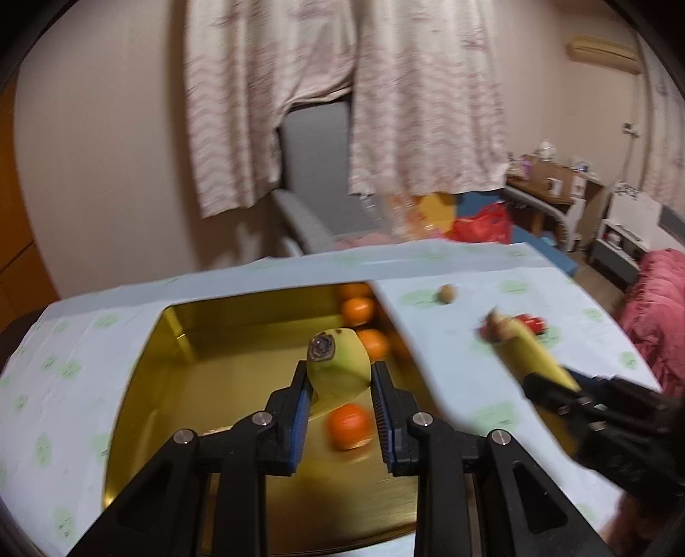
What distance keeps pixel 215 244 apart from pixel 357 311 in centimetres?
109.9

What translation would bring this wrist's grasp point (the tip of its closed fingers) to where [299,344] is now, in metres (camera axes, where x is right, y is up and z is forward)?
(-0.048, -0.021, 0.181)

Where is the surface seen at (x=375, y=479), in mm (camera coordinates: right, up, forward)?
(30, -152, 182)

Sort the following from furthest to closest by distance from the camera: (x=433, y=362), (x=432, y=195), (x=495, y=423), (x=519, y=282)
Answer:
(x=432, y=195)
(x=519, y=282)
(x=433, y=362)
(x=495, y=423)

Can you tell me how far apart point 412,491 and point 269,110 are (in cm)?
105.6

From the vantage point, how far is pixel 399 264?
462mm

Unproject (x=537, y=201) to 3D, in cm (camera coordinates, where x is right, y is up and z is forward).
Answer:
(104.8, 51.5, 102.4)

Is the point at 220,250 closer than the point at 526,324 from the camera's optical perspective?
No

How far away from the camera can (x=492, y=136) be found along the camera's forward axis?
102.6cm

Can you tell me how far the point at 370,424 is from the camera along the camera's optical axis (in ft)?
0.684

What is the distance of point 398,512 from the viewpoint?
0.155 metres

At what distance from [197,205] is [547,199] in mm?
1833

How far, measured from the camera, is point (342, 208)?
983mm

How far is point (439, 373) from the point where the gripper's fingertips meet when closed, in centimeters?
18.7

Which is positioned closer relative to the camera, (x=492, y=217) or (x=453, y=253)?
(x=453, y=253)

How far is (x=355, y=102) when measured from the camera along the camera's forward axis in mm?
791

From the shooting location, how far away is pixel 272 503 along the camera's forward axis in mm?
161

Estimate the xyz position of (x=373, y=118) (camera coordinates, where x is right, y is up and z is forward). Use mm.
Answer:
(131, 684, 824)

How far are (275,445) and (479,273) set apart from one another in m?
0.471

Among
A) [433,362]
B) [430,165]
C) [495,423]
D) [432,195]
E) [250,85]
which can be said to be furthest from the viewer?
[432,195]

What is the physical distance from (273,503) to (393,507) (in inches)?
3.84

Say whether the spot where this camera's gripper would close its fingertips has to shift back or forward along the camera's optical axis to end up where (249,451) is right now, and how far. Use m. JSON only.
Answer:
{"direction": "back", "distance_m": 0.071}

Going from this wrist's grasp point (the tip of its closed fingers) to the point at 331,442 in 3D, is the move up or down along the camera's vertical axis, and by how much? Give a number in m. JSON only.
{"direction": "down", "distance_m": 0.096}

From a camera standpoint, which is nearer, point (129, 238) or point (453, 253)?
point (453, 253)

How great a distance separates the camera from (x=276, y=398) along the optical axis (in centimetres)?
8.8

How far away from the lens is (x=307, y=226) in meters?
0.643

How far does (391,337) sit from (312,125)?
899mm
